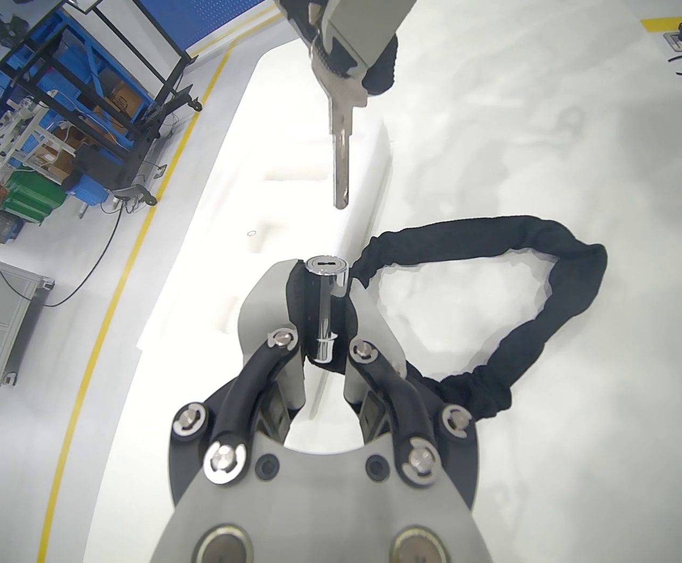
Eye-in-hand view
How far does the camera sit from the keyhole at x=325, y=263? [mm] 117
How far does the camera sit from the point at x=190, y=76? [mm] 2555
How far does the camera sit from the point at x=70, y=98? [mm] 1697
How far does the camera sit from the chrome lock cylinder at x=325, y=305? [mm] 108
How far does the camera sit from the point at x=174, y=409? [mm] 262
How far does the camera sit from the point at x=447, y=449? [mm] 66
